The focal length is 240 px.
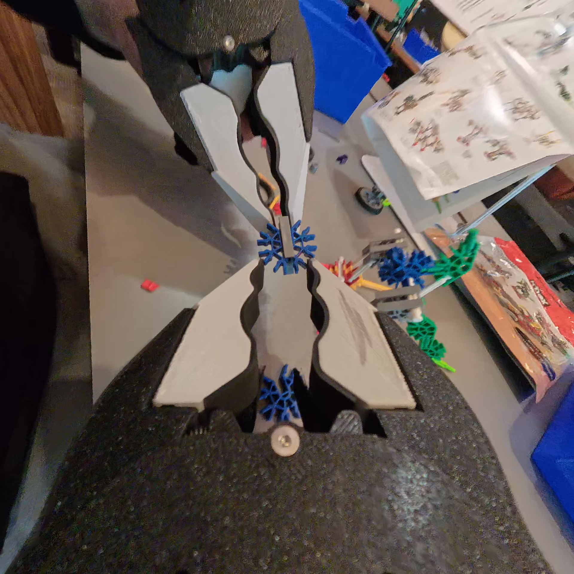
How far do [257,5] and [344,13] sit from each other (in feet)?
1.72

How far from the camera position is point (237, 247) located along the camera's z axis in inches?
8.37

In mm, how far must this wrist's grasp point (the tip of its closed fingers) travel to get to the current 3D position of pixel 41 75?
836

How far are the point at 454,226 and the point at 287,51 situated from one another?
1.364ft

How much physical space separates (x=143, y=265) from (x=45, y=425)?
18.1 centimetres

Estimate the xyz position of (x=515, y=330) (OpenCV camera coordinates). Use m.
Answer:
(0.297, 0.057, 0.312)

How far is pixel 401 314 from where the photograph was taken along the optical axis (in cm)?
16.9

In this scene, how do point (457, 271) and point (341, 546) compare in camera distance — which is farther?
point (457, 271)

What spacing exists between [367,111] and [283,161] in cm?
23.7

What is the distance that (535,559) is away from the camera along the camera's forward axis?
0.132 ft

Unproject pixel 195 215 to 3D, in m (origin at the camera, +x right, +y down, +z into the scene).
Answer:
(-0.080, -0.062, 0.210)

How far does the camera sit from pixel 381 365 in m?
0.07

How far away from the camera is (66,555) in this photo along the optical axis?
37 mm

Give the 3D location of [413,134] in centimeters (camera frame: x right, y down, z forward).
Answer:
(13.3, -16.1, 25.5)

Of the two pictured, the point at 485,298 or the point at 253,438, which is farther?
the point at 485,298

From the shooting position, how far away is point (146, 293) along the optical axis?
16.3 centimetres

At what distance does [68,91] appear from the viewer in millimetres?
1147

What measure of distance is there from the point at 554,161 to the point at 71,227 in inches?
19.79

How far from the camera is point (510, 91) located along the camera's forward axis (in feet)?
0.80

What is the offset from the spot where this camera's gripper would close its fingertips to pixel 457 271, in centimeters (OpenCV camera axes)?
(12.1, 0.3, 1.9)

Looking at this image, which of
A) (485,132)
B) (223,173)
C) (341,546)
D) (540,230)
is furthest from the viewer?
(540,230)

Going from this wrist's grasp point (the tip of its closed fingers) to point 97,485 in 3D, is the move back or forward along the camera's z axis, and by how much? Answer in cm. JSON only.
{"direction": "back", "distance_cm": 10.5}

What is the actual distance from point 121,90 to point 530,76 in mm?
420

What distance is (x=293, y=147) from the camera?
0.494 feet

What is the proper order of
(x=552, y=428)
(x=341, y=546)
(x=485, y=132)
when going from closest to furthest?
1. (x=341, y=546)
2. (x=485, y=132)
3. (x=552, y=428)

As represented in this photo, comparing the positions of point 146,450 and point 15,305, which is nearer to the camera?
point 146,450

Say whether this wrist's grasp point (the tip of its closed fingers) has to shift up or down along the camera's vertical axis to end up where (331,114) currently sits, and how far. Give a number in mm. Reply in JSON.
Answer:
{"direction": "up", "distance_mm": 298}
